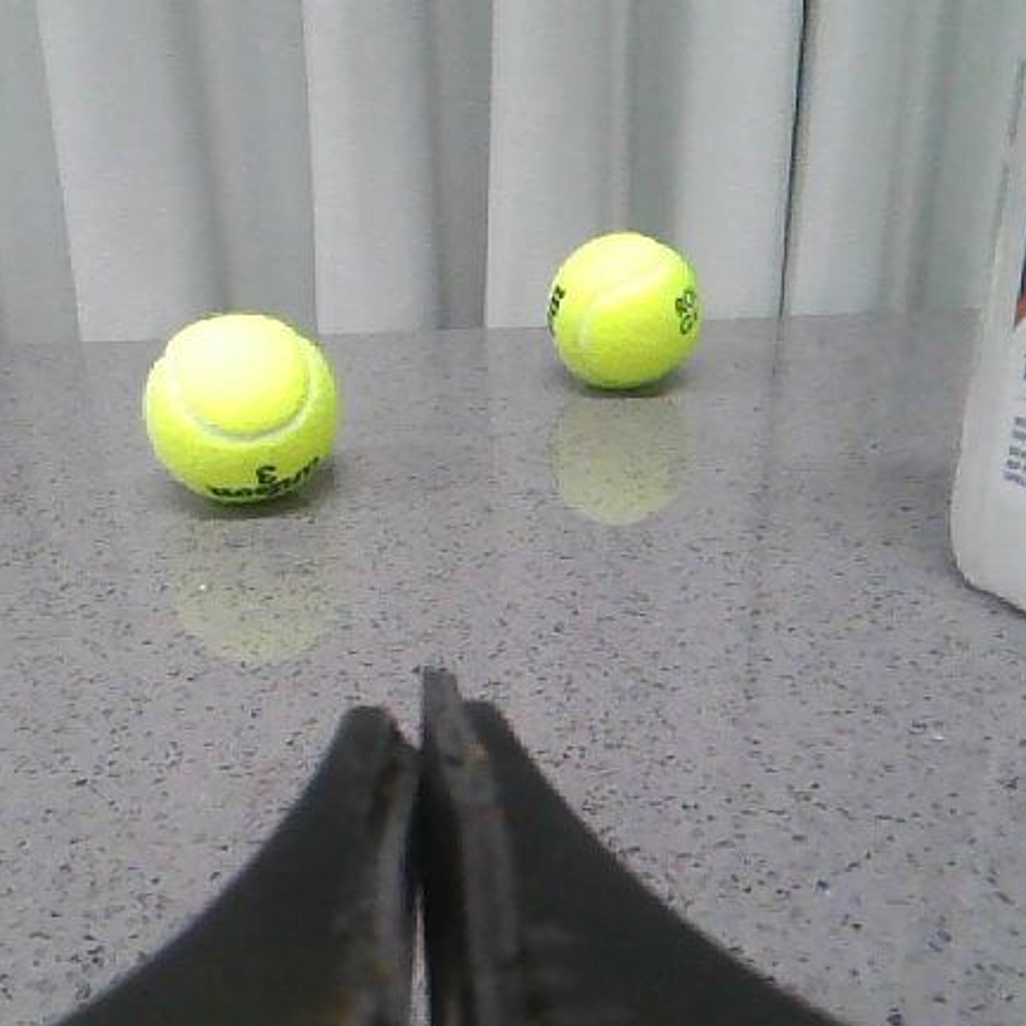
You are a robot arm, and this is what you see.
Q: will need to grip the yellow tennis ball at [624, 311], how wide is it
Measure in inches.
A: 3 in.
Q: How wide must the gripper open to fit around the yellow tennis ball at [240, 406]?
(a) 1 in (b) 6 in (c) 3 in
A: (c)
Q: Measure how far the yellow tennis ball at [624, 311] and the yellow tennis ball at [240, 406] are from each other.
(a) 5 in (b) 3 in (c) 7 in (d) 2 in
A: (c)
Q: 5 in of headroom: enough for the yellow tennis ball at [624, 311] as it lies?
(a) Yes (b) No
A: (a)
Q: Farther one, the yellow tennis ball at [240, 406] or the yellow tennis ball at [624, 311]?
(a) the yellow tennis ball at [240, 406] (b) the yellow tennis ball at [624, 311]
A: (b)
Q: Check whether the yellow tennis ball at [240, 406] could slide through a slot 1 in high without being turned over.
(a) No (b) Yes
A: (a)
